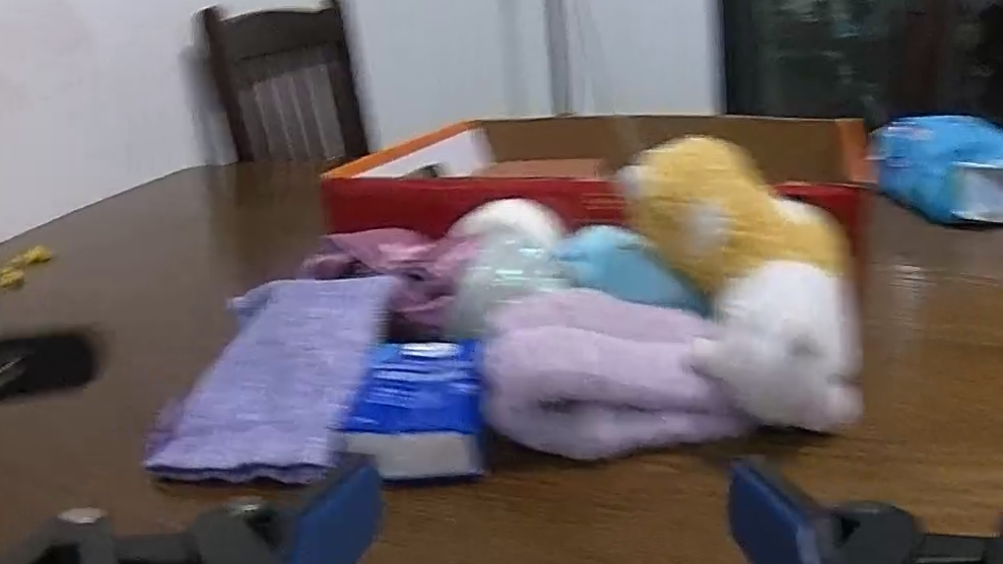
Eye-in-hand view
Ignore everything else; how wide is the blue packet? Use centimetres. Just the number.
5.2
Judging from the image, how far is the dark wooden chair at (286, 87) from the blue packet at (413, 402)? Use centimetres. Just the number.
105.1
Given the blue packet and the dark wooden chair, return the one closer to the camera.
blue packet
